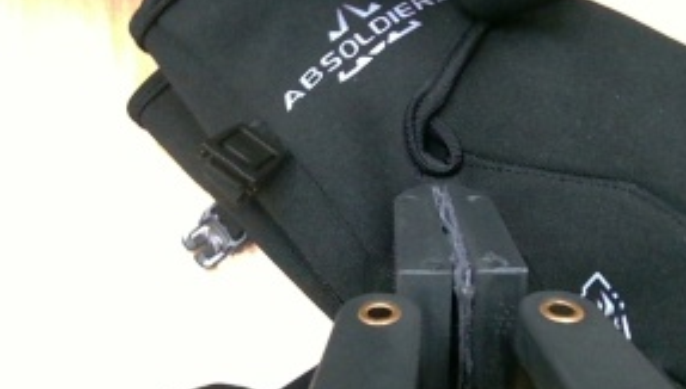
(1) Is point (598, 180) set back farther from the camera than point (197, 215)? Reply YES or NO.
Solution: NO
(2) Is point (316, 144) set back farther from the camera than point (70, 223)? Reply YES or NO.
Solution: NO
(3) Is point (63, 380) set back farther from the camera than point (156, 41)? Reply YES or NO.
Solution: NO
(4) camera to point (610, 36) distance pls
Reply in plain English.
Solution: Around 13.1 centimetres.
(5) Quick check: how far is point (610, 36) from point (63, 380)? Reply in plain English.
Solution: Roughly 15.5 centimetres in a straight line.
